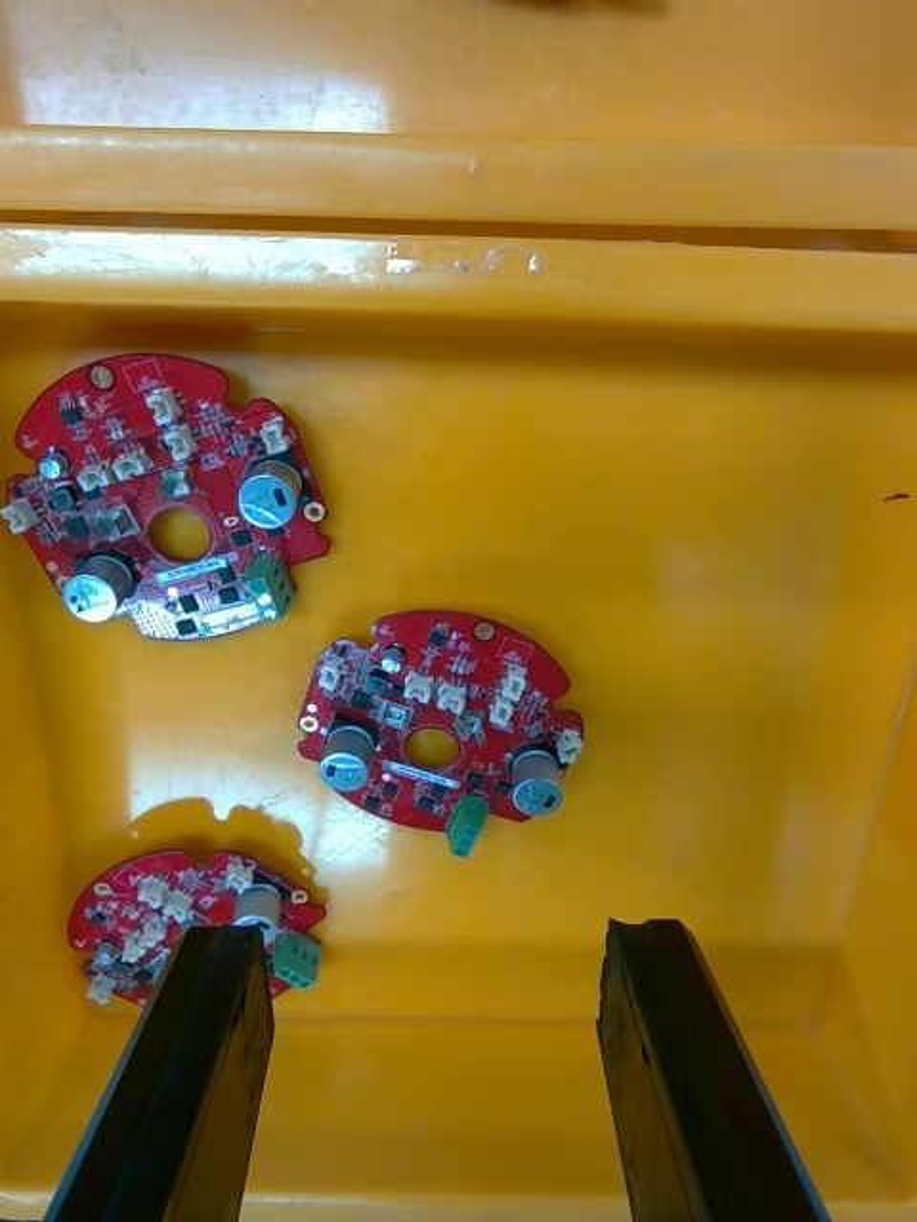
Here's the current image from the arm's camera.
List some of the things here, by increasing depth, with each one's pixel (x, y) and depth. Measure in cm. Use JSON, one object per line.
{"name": "yellow plastic bin", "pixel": [591, 329], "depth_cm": 18.6}
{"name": "red circuit board", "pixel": [117, 442], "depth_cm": 21.5}
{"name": "red circuit board", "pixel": [488, 684], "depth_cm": 24.0}
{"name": "red circuit board", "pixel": [128, 919], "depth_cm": 27.2}

